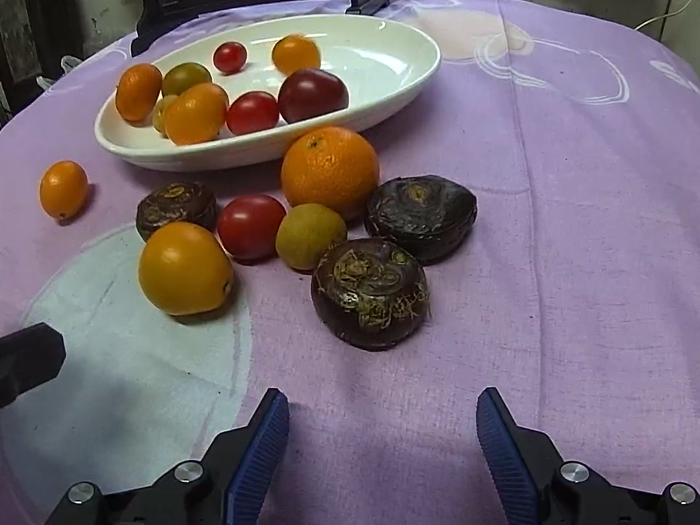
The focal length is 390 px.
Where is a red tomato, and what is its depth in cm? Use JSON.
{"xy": [249, 223], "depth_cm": 15.2}
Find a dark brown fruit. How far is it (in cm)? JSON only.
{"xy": [369, 289], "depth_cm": 13.3}
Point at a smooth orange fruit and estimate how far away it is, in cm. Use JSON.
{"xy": [330, 166], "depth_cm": 15.4}
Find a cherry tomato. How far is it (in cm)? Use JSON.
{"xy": [253, 111], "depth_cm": 19.3}
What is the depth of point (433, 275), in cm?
16.1
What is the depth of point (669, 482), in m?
0.100
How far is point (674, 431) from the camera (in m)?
0.111
